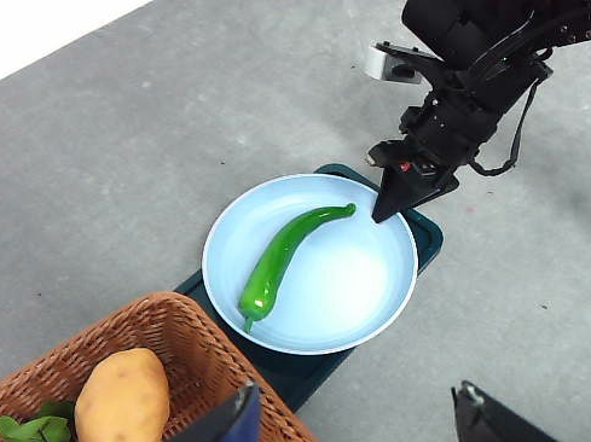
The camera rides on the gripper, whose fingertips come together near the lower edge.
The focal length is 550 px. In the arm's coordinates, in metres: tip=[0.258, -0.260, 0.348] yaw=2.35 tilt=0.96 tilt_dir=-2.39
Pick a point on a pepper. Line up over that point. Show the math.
Pepper: at (280, 254)
Spot straight below the gripper: below the picture
Error right in the picture ≈ -0.065 m
Error up in the picture ≈ 0.278 m
Picture right, in the arm's axes = (cos(yaw), sin(yaw)) = (cos(2.35), sin(2.35)) = (-0.703, 0.711)
Picture up, in the arm's axes = (-sin(yaw), cos(yaw)) = (-0.711, -0.703)
Move = error right × picture right + error up × picture up = -0.065 × (-0.703, 0.711) + 0.278 × (-0.711, -0.703) = (-0.152, -0.242) m
Goal = tip + move = (0.258, -0.260) + (-0.152, -0.242) = (0.106, -0.502) m
Distance to move = √((-0.152)² + (-0.242)²) = 0.286 m
Lined up already (within 0.02 m)? 0.286 ≥ 0.02, so no
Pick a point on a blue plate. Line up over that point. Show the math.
Blue plate: at (351, 303)
Spot straight below the gripper: below the picture
Error right in the picture ≈ 0.002 m
Error up in the picture ≈ 0.238 m
Picture right, in the arm's axes = (cos(yaw), sin(yaw)) = (cos(2.35), sin(2.35)) = (-0.703, 0.711)
Picture up, in the arm's axes = (-sin(yaw), cos(yaw)) = (-0.711, -0.703)
Move = error right × picture right + error up × picture up = 0.002 × (-0.703, 0.711) + 0.238 × (-0.711, -0.703) = (-0.171, -0.166) m
Goal = tip + move = (0.258, -0.260) + (-0.171, -0.166) = (0.087, -0.426) m
Distance to move = √((-0.171)² + (-0.166)²) = 0.238 m
Lined up already (within 0.02 m)? 0.238 ≥ 0.02, so no
